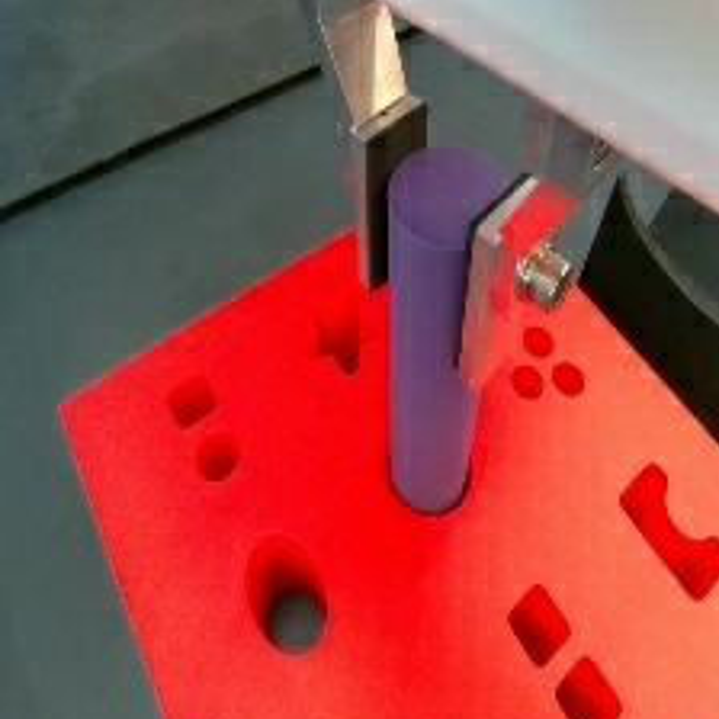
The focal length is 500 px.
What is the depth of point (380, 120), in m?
0.130
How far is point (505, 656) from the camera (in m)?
0.179
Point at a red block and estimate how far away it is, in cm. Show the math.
Position in the image: (605, 595)
Opposite edges: (143, 654), (717, 449)
Span in the image = sqrt((717 - 143)^2 + (654 - 449)^2) = 610 px
Real span ≈ 23.9 cm
Depth = focal length * real span / span in the image = 500 * 23.9 / 610 = 19.6 cm
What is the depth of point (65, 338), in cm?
28.2
